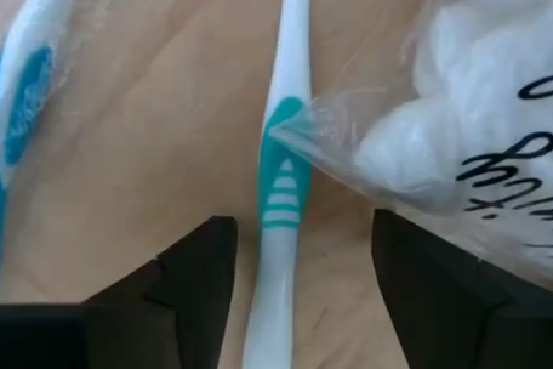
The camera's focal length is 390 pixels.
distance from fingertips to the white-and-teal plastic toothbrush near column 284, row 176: 17 mm
